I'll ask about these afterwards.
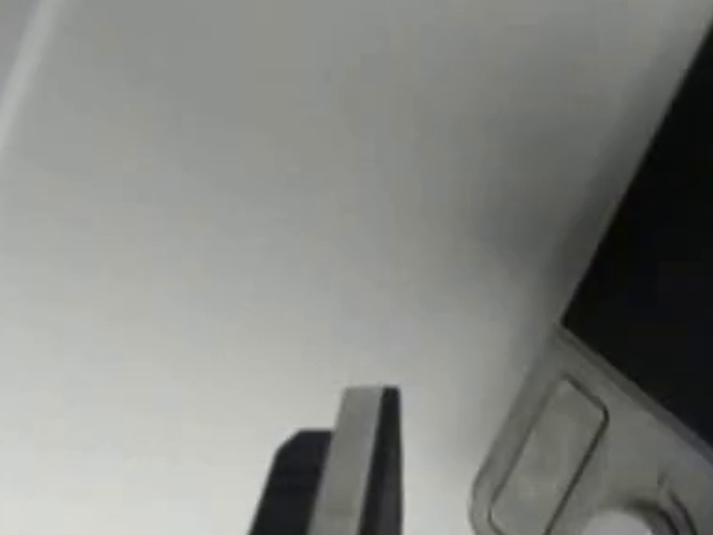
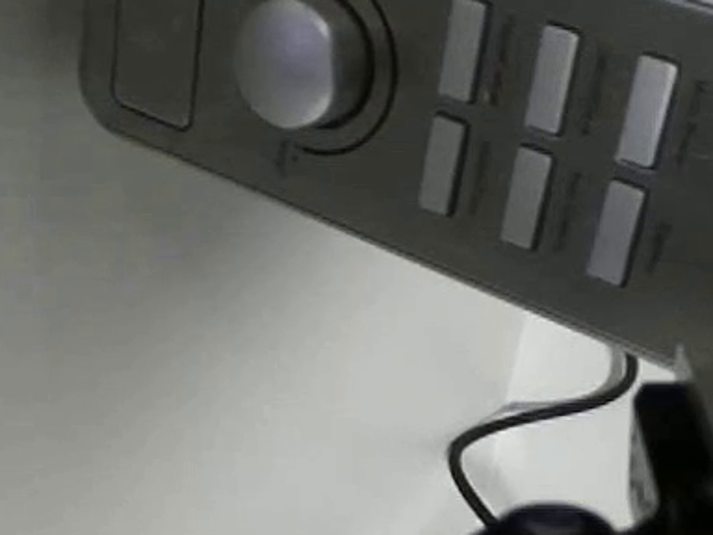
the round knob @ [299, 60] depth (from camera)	31.2 cm
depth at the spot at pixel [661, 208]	28.0 cm
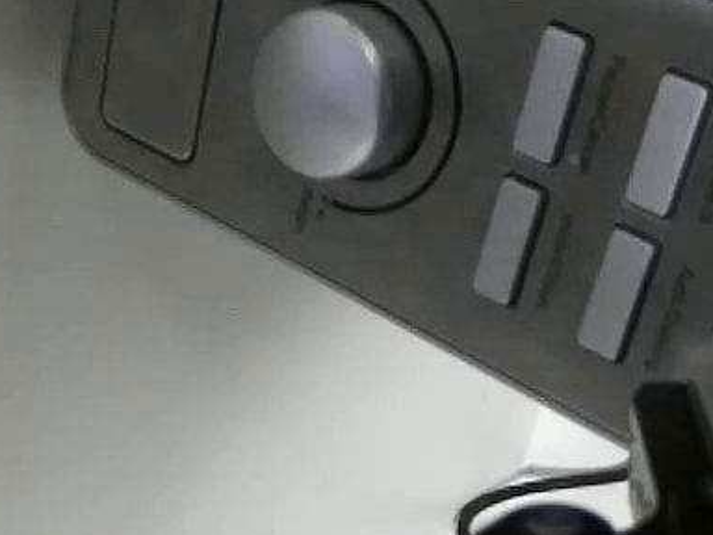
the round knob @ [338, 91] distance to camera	24.8 cm
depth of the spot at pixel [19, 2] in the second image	37.9 cm
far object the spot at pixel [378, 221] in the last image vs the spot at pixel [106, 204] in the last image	the spot at pixel [106, 204] in the last image
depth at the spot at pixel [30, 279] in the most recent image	36.2 cm
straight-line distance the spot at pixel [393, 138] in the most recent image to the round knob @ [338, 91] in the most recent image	1.3 cm
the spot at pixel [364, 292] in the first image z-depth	43.2 cm
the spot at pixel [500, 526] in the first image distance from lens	46.3 cm
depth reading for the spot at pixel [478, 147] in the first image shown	43.2 cm
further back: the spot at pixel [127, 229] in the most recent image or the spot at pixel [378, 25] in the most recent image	the spot at pixel [127, 229] in the most recent image
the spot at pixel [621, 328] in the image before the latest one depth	29.6 cm
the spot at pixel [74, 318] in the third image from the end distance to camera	39.2 cm
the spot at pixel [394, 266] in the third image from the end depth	43.3 cm
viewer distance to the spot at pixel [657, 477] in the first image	40.4 cm
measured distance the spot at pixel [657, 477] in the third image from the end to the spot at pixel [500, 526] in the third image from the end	7.6 cm
